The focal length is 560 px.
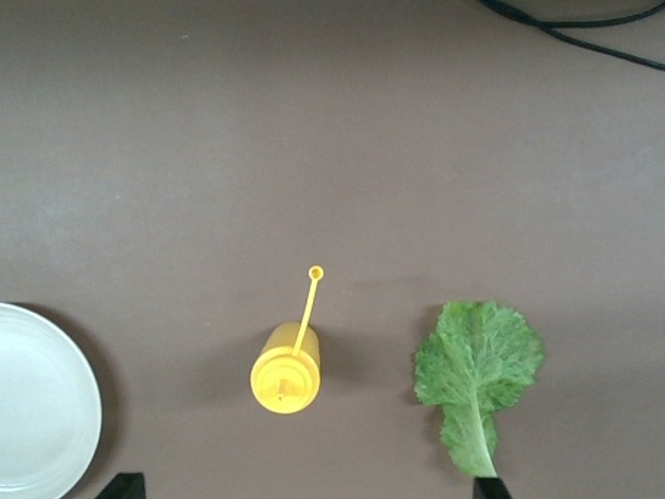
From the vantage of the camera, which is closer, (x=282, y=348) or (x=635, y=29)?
(x=282, y=348)

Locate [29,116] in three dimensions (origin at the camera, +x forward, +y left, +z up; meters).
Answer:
(0.519, 0.273, 0.120)

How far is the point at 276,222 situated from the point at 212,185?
0.067 meters

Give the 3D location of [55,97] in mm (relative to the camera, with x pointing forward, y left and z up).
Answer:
(519, 249, 136)

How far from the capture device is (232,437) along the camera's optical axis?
0.522 metres

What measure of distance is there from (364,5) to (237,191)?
20.5 cm

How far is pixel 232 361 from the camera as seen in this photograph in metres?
0.521

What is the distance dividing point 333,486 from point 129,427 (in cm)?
20.2

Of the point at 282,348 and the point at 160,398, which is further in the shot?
the point at 160,398

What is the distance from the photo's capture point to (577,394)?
52.4 cm

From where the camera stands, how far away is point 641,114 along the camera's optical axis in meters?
0.523

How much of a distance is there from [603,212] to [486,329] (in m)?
0.159

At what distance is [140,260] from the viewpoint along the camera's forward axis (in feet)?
1.706

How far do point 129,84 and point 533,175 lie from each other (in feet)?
1.247

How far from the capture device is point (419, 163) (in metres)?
0.522

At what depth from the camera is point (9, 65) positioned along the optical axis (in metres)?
0.518

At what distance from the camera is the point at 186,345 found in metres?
0.521

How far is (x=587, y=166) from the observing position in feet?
1.716

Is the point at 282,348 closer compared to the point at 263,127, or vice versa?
the point at 282,348

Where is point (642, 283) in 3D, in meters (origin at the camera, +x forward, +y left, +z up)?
(0.524, -0.299, -0.033)

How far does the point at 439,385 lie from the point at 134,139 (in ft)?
1.183
